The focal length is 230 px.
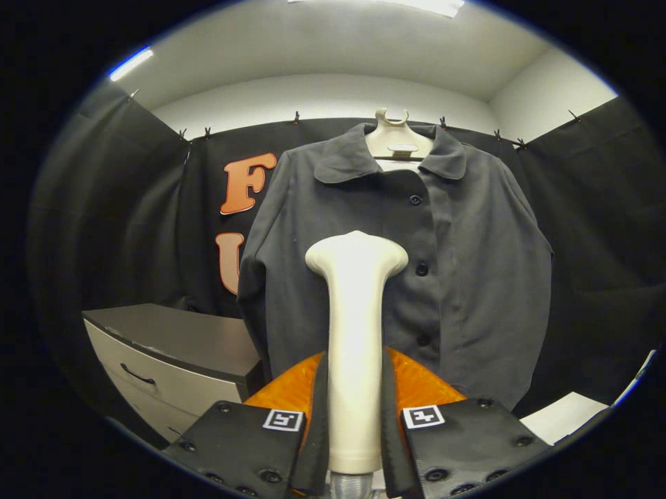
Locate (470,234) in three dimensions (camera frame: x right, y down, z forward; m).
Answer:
(0.182, -0.025, 0.264)

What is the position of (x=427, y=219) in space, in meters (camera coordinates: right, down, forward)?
(0.116, -0.044, 0.261)

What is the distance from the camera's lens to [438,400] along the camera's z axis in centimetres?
6.9

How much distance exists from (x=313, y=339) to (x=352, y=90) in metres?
1.725

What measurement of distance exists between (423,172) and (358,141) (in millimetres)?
113

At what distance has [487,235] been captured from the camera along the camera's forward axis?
26.3 cm

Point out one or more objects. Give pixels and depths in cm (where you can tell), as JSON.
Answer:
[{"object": "pale hanger", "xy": [392, 135]}, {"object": "dark jacket", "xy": [404, 277], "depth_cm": 25.5}, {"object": "grey drawer cabinet", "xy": [182, 360], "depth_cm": 25.0}, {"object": "garment steamer", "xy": [355, 312]}, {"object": "white sheet", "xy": [563, 416]}]

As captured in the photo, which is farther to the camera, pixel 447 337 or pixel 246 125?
pixel 246 125

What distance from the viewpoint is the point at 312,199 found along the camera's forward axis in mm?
298

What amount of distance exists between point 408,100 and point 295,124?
32.77 inches

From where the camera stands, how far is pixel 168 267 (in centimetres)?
90.9

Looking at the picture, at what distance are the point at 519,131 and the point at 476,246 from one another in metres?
1.685

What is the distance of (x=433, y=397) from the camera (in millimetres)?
72

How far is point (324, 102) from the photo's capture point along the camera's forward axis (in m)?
1.183

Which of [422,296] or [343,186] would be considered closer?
[422,296]

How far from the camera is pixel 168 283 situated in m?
0.902

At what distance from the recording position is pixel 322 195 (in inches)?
11.76

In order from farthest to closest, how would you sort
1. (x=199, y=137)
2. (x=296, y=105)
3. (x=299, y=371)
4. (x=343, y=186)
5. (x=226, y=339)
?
(x=296, y=105), (x=199, y=137), (x=226, y=339), (x=343, y=186), (x=299, y=371)
